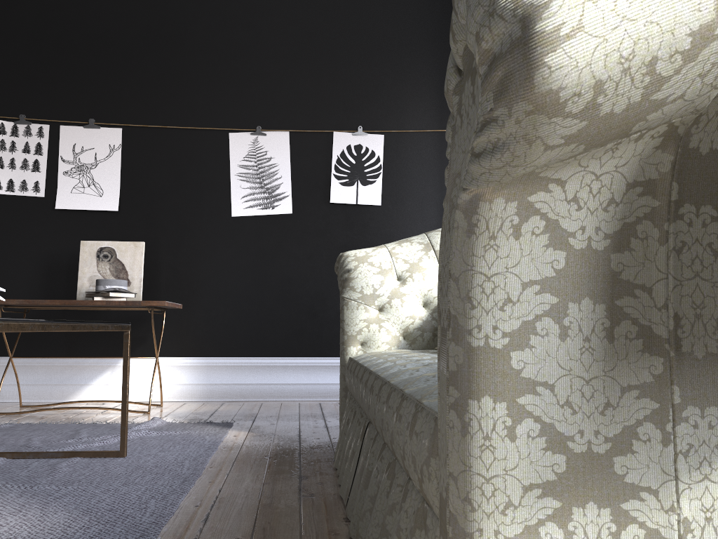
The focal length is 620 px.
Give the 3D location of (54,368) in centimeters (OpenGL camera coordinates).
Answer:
(-224, -63, -456)

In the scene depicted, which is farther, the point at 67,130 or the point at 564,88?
the point at 67,130

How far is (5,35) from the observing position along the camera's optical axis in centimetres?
473

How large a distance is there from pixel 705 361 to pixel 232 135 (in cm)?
450

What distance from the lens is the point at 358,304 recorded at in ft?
9.67

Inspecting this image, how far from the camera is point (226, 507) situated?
1.89 meters

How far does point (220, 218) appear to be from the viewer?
478 cm

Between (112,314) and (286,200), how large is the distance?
1.56 m

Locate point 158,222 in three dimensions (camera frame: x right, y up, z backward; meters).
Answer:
(-1.52, 0.46, -4.74)

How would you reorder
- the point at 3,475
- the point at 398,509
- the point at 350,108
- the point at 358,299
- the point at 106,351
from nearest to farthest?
the point at 398,509
the point at 3,475
the point at 358,299
the point at 106,351
the point at 350,108

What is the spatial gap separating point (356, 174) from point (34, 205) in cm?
244

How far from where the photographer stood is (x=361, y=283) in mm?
2975

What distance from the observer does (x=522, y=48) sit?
558mm

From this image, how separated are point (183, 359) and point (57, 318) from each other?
97 centimetres

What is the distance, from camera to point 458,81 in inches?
29.3

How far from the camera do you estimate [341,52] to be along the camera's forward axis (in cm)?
498

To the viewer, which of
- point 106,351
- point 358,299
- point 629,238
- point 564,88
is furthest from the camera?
point 106,351

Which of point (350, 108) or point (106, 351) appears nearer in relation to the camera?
point (106, 351)

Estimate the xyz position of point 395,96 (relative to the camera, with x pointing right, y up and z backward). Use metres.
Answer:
(0.29, 1.49, -4.99)

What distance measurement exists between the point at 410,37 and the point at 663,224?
4.72 m

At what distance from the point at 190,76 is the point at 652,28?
15.7ft

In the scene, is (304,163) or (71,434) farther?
(304,163)

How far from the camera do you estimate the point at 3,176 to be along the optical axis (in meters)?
4.65
